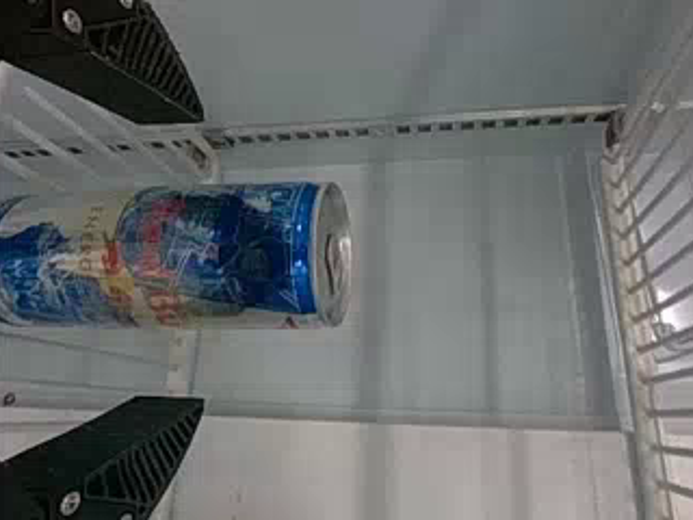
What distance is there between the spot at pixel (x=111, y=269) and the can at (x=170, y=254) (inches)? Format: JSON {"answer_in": 0.8}
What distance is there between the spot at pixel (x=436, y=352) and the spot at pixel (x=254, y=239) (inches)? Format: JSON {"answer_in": 7.3}
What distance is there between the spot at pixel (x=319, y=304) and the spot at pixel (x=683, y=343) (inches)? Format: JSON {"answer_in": 7.5}
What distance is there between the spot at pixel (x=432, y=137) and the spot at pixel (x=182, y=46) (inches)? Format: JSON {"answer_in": 6.4}
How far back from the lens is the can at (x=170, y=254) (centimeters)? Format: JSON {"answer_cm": 15.6}
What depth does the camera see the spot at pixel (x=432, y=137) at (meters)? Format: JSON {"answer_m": 0.321}
